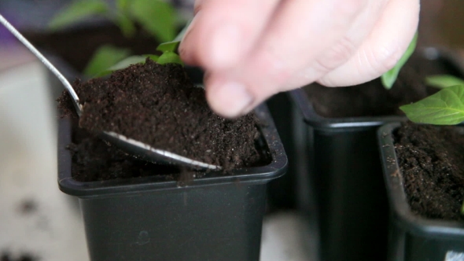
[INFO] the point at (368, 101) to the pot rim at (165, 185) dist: 13.7 cm
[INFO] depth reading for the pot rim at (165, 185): 23.2 cm
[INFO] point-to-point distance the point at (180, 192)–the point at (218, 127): 2.7 cm
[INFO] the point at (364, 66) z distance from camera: 25.2 cm
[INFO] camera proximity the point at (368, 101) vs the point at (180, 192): the point at (180, 192)
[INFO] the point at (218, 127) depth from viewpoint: 24.2 cm
